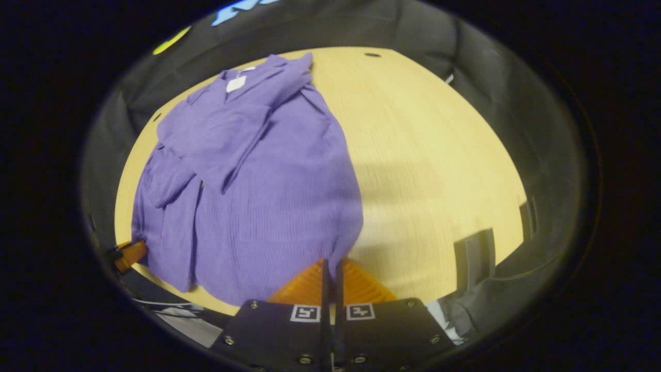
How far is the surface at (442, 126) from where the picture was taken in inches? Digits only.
6.9
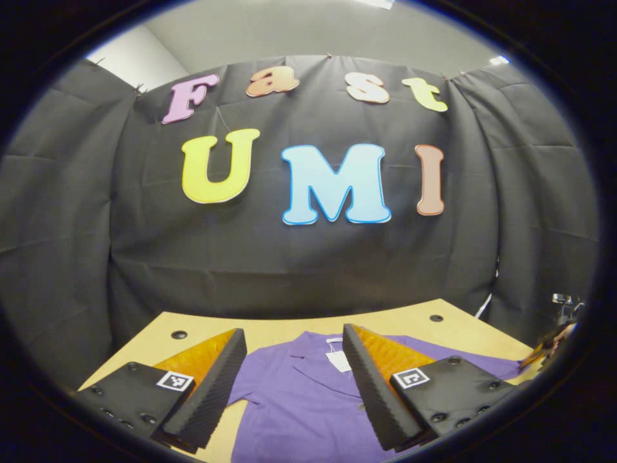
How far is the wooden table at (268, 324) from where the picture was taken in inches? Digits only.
24.6
